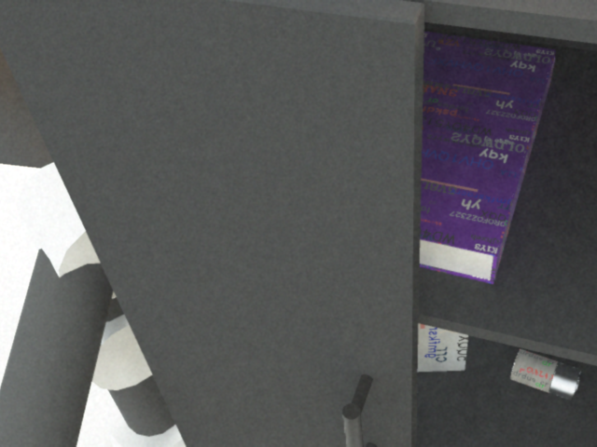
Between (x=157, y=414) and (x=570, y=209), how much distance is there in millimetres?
498

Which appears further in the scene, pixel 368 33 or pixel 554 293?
pixel 554 293

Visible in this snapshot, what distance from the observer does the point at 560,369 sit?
595mm

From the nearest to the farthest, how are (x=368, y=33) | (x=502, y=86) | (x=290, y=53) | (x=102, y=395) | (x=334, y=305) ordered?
1. (x=368, y=33)
2. (x=290, y=53)
3. (x=334, y=305)
4. (x=502, y=86)
5. (x=102, y=395)

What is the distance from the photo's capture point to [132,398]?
763 millimetres

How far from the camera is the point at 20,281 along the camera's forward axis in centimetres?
103.9

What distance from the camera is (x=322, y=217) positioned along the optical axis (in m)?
0.377

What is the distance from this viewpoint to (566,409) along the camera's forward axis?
1.967ft

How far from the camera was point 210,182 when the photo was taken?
0.389m

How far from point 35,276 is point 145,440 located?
293 mm

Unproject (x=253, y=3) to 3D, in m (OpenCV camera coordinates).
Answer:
(-0.018, -0.086, 0.298)

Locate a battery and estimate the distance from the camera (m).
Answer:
(546,374), 0.596 m

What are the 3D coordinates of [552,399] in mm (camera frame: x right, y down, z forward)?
(206, 142, 607)

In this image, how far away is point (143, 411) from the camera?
2.570 ft

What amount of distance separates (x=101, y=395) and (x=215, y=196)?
1.912 feet

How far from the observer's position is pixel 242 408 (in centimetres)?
57.7

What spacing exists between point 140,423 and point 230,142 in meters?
0.521

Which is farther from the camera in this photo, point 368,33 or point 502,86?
point 502,86
